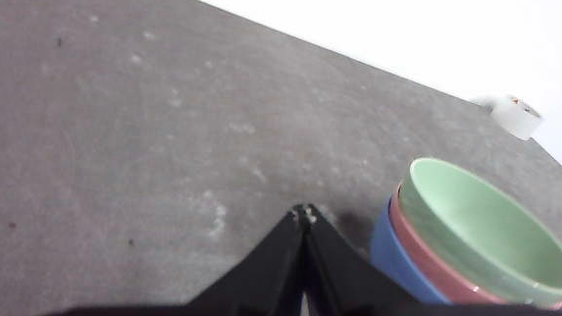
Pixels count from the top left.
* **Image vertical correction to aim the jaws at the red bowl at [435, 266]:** down
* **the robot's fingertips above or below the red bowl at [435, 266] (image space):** above
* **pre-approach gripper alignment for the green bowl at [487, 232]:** 0.175 m to the right, 0.168 m down
